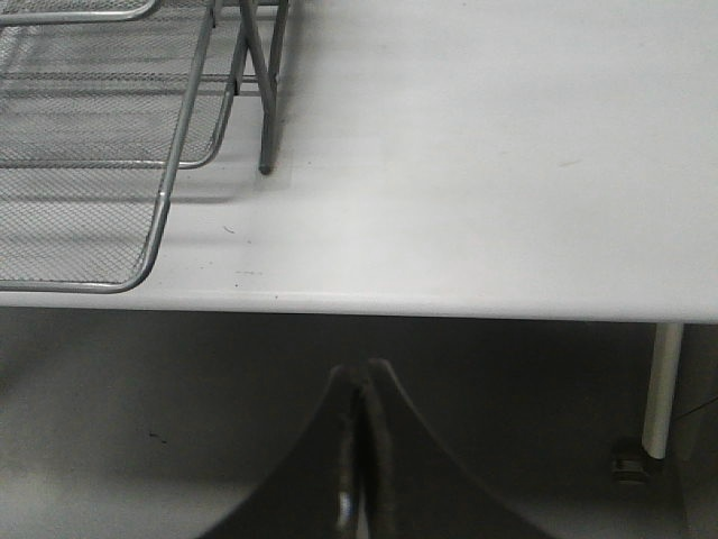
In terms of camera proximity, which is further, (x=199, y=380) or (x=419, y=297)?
(x=199, y=380)

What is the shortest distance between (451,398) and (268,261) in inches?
27.54

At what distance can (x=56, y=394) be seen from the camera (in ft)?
3.66

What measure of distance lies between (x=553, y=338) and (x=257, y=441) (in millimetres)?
577

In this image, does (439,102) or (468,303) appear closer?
(468,303)

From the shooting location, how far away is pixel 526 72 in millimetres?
489

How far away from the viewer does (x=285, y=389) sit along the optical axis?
3.524 ft

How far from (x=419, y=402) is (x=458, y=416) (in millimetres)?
74

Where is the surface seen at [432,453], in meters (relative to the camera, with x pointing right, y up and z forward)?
(0.011, -0.028, 0.078)

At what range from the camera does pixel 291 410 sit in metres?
1.05

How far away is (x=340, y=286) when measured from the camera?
40.4 cm

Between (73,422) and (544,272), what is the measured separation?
1.02 meters

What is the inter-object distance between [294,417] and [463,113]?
2.449 ft

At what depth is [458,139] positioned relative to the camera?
46.0 centimetres

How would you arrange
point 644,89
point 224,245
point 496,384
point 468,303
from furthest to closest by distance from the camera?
point 496,384 > point 644,89 > point 224,245 > point 468,303

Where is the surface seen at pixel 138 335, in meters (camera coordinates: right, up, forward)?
(-0.434, -0.157, 1.110)

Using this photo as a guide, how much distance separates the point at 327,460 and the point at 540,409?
1013mm

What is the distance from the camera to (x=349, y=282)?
40.5 centimetres

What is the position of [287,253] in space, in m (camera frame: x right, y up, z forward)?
(-0.052, 0.003, 0.420)

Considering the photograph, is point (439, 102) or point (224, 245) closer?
point (224, 245)

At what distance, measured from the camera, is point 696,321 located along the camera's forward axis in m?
0.38

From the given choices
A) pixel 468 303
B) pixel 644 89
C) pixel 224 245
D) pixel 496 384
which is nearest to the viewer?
pixel 468 303

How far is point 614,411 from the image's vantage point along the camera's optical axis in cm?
98.6
